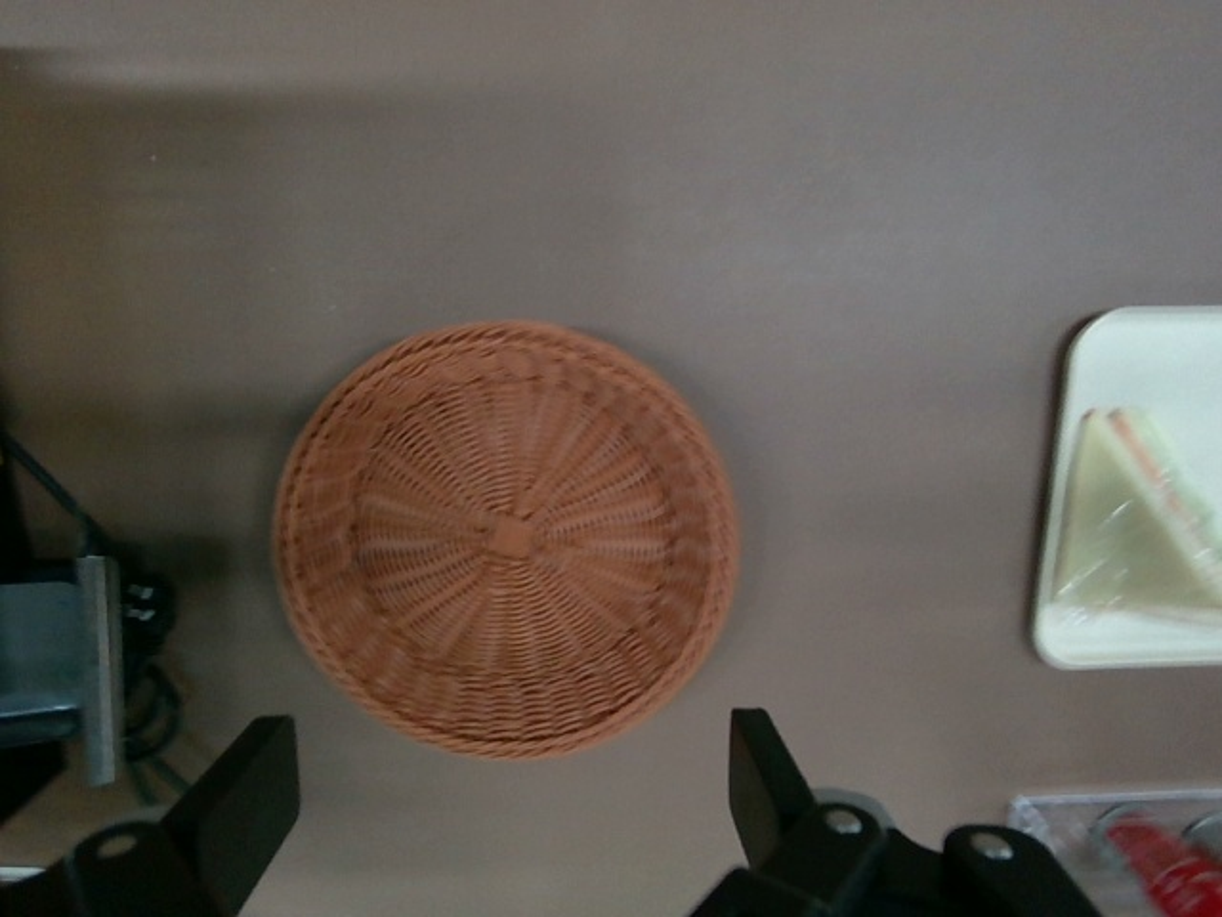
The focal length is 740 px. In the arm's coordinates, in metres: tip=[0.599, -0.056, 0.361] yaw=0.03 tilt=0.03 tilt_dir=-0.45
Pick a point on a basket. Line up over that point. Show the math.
Basket: pixel (506, 541)
Going straight down, the gripper lands at: (579, 454)
Gap right in the image: about -0.051 m
Gap up in the image: about -0.061 m
Image right, in the arm's axes = (cos(yaw), sin(yaw)) = (cos(0.03), sin(0.03)) = (1.000, 0.030)
Image up, in the arm's axes = (-sin(yaw), cos(yaw)) = (-0.030, 1.000)
Move = gap right * image right + gap up * image up = -0.051 * (1.000, 0.030) + (-0.061) * (-0.030, 1.000) = (-0.049, -0.063) m
Target = tip + move = (0.599, -0.056) + (-0.049, -0.063) = (0.550, -0.119) m
Length of the move = sqrt((-0.049)^2 + (-0.063)^2) = 0.080 m
Lined up before moving (within 0.02 m)? 0.080 >= 0.02, so no
